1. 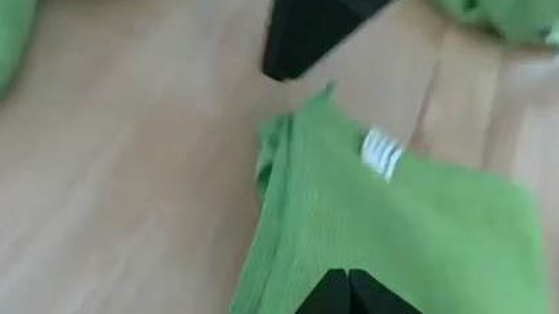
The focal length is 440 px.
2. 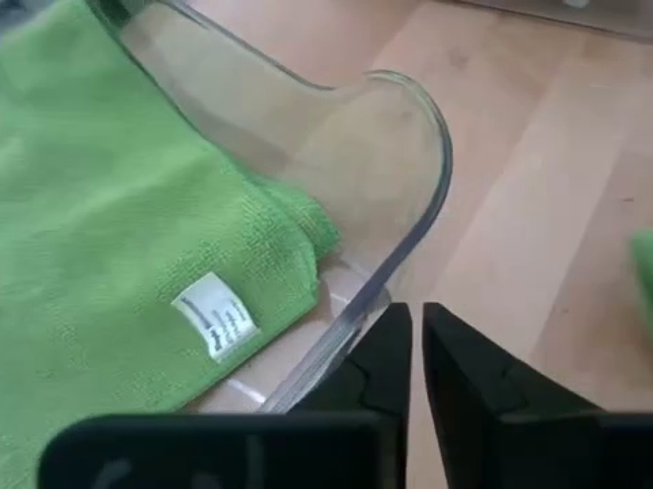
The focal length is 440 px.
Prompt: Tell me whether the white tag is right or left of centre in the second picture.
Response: Left.

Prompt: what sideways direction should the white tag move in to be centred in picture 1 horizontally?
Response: Left.

